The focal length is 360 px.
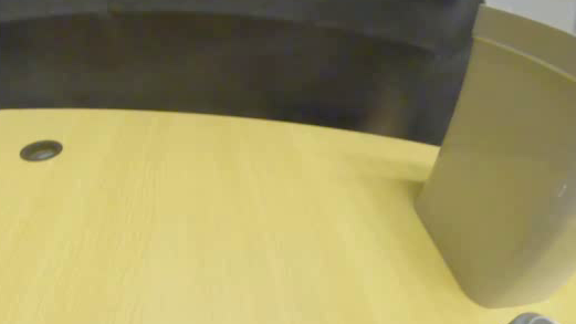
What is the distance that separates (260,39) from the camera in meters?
0.624

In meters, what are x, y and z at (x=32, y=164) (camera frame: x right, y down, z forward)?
(-0.312, -0.008, 0.358)

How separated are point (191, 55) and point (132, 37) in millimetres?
114

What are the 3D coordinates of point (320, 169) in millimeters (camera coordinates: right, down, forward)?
(45, 11, 490)

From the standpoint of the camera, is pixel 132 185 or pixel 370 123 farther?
pixel 370 123

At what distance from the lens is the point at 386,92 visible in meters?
0.760

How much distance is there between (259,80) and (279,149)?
0.220 m

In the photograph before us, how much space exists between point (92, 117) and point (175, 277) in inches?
14.61

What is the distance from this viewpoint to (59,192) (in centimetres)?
32.3

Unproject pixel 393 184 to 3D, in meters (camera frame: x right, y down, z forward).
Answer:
(0.156, 0.031, 0.506)

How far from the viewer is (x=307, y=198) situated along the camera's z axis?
0.421m

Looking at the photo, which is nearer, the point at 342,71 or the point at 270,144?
the point at 270,144

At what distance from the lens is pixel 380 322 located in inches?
10.95

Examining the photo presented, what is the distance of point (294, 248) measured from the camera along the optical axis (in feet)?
1.105

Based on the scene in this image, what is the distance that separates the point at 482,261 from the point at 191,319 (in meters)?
0.295

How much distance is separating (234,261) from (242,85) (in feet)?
1.471

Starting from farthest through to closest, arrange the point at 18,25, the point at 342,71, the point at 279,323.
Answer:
the point at 342,71 → the point at 18,25 → the point at 279,323

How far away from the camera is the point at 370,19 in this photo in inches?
26.13

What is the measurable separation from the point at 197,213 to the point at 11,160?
0.265 meters

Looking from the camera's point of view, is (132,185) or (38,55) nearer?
(132,185)

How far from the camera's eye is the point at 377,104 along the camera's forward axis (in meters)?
0.769

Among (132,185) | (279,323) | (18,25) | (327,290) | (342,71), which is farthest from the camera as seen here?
(342,71)

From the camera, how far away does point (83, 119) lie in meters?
0.489
